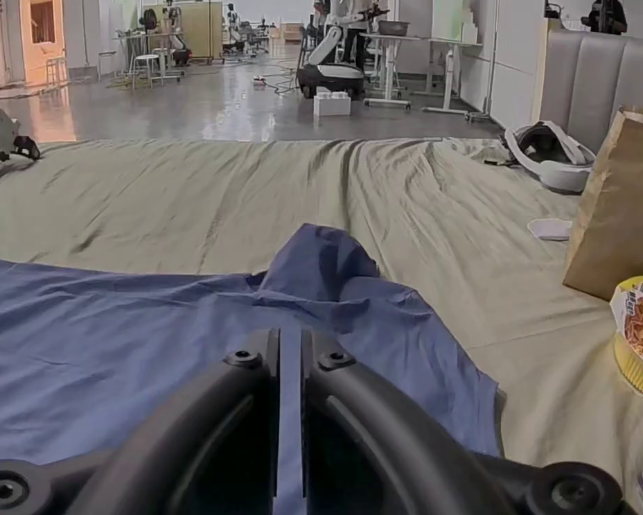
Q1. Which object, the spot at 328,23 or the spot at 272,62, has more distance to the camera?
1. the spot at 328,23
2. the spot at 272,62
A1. 2

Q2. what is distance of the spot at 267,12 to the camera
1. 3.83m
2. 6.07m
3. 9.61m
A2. 2

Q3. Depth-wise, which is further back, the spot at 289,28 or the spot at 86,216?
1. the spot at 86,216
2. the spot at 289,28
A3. 2

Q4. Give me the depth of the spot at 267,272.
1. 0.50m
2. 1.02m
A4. 1

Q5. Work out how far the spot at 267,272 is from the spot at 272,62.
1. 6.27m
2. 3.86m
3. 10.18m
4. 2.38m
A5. 1

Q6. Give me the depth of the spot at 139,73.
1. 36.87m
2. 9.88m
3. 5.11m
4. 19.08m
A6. 3

